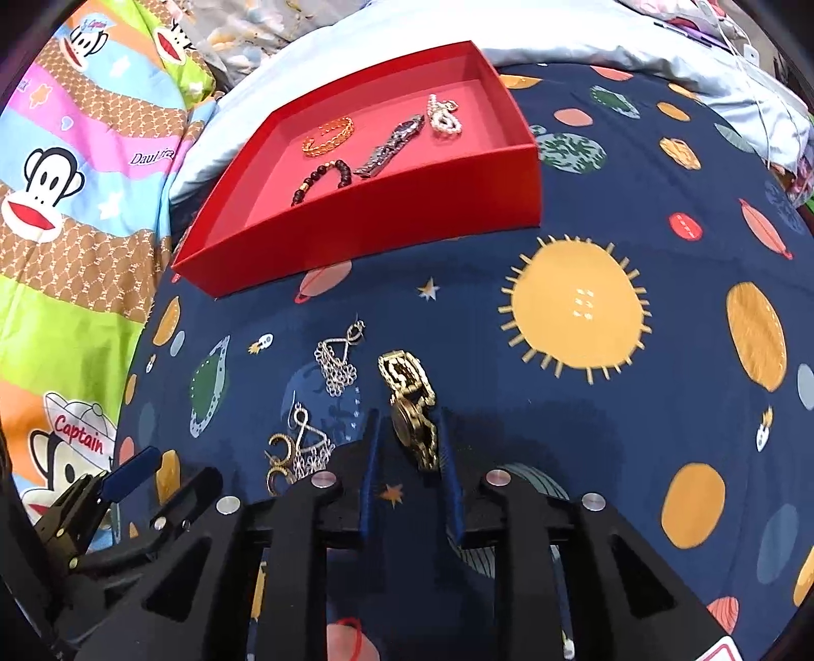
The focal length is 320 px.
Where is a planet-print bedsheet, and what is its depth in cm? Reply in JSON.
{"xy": [626, 350], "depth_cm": 10.9}
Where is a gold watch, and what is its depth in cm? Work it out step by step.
Pixel: (400, 368)
Opposite edges: (399, 350), (428, 471)
Span in the image = sqrt((428 - 399)**2 + (471 - 350)**2) = 124 px
Real span ~ 5.2 cm
Depth = focal length * real span / span in the image = 320 * 5.2 / 124 = 13.4 cm
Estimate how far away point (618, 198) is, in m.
0.134
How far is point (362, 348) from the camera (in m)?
0.152
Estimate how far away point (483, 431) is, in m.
0.120
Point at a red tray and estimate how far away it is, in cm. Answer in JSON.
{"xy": [476, 182], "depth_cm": 12.1}
